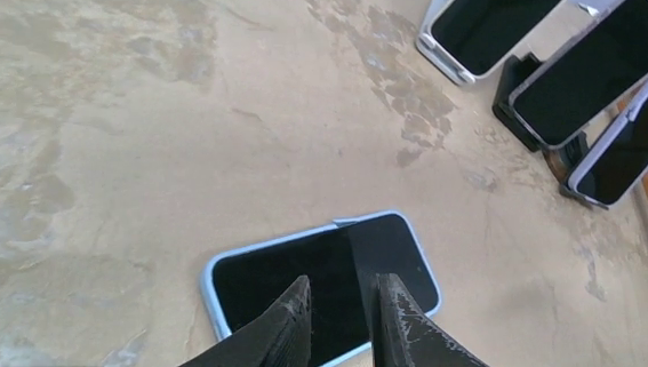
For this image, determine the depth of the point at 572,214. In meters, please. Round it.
0.49 meters.
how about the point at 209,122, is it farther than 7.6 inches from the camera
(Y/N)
Y.
